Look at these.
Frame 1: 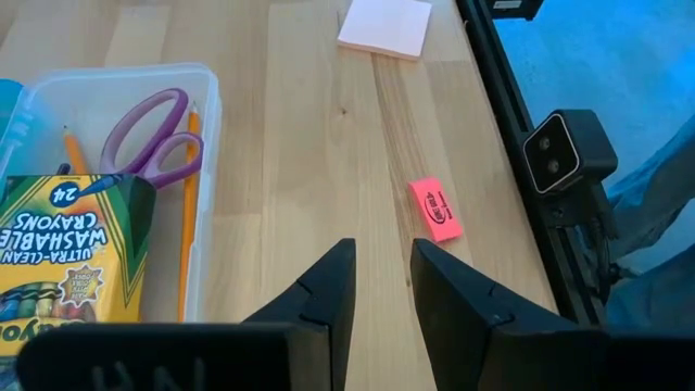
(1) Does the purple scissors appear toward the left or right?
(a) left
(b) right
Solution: a
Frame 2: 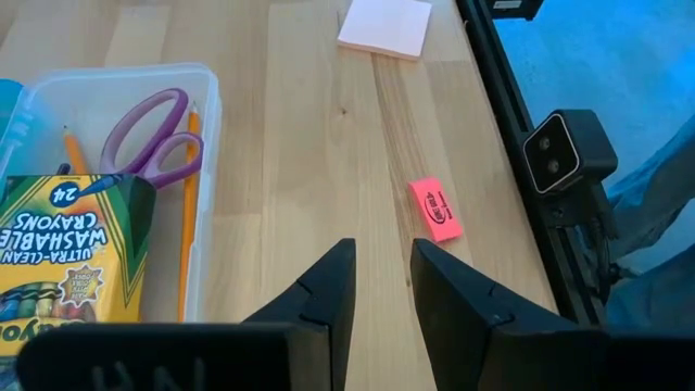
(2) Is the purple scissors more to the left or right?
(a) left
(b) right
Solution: a
